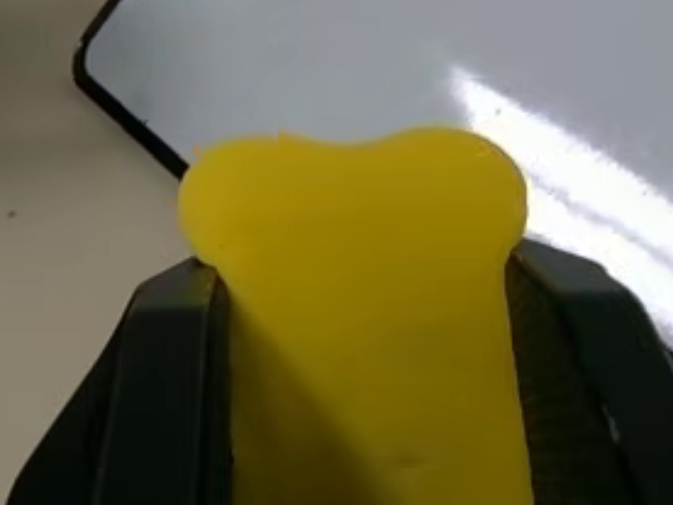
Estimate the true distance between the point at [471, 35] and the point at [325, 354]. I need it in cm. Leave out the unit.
13.6
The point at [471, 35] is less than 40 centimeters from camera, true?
Yes.
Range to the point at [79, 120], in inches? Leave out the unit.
10.3
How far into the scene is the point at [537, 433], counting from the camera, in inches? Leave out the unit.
3.4
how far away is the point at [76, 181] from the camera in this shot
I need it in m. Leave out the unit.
0.246
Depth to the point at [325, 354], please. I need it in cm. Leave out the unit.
9.1
